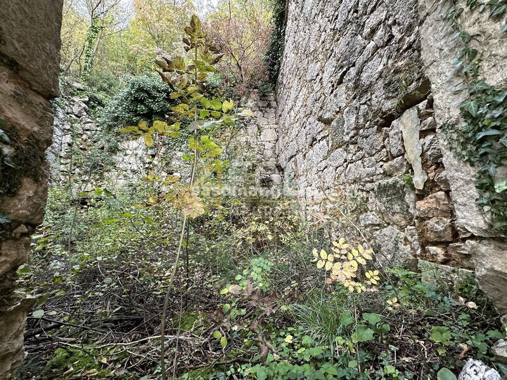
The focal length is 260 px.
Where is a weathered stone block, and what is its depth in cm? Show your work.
Location: (434, 206)
Edges: (416, 209), (450, 202)
Size in pixels = √((450 − 416)² + (209 − 202)²) = 35 px
True size ≈ 25.1 cm
Depth = focal length × true size ÷ size in pixels = 260 × 25.1 ÷ 35 = 186.5 cm
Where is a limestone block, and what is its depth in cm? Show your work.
Location: (412, 145)
Edges: (407, 109), (420, 189)
Size in pixels = √((420 − 407)² + (189 − 109)²) = 81 px
True size ≈ 62.6 cm
Depth = focal length × true size ÷ size in pixels = 260 × 62.6 ÷ 81 = 200.9 cm
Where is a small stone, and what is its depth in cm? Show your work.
Location: (395, 140)
Edges: (395, 120), (397, 156)
Size in pixels = √((397 − 395)² + (156 − 120)²) = 36 px
True size ≈ 30.4 cm
Depth = focal length × true size ÷ size in pixels = 260 × 30.4 ÷ 36 = 219.6 cm
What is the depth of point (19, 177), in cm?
113.6
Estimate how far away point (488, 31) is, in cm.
134.2
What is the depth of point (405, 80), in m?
1.994
